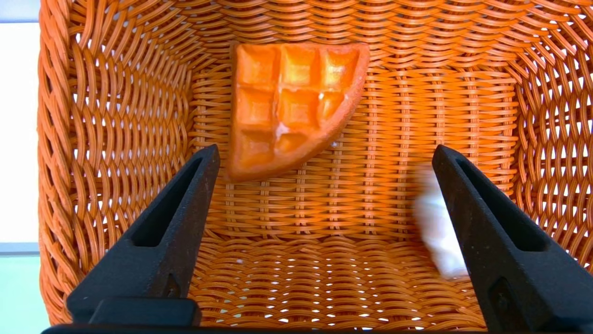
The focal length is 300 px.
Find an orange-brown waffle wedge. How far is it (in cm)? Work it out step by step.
Position in the image: (289, 106)
Edges: (295, 166), (301, 43)
Span in pixels = sqrt((301 - 295)^2 + (166 - 43)^2) = 123 px
Physical span ≈ 7.2 cm
Depth = focal length * physical span / span in pixels = 300 * 7.2 / 123 = 17.6 cm
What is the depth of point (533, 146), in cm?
19.1
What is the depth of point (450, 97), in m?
0.202
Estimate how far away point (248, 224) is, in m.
0.205
